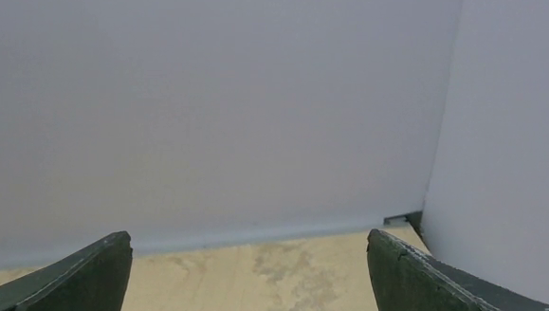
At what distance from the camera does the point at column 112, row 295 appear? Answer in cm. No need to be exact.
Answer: Roughly 12 cm
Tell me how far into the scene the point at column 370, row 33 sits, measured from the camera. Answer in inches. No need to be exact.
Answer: Roughly 21 in
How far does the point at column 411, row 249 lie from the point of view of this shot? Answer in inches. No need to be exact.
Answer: Roughly 5 in
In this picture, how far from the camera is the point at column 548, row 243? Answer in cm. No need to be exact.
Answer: Roughly 41 cm
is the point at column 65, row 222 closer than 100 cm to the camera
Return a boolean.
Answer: True
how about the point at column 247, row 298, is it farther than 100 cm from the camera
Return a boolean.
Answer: False
